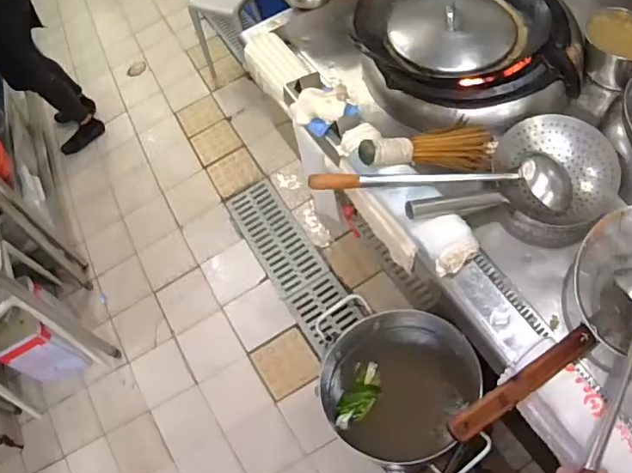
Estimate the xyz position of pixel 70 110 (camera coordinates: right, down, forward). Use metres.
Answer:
(-1.115, -0.541, 2.153)

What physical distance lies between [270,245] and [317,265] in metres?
0.196

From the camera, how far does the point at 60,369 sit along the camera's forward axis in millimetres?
1668

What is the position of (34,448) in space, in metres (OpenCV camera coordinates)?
(-1.025, 0.790, 1.621)

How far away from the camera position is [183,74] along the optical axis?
2349mm

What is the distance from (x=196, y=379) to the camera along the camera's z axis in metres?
1.674

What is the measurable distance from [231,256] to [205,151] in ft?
1.636

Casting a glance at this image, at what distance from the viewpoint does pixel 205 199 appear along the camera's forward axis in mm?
2029

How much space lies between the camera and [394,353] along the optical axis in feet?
3.613

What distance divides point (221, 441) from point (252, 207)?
2.824ft

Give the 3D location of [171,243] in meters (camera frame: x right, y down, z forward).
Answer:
(-0.546, 0.031, 1.957)

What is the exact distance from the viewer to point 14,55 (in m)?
1.962

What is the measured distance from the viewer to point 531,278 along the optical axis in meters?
0.926

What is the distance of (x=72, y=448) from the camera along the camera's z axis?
161.0 cm

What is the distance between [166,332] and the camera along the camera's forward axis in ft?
5.868
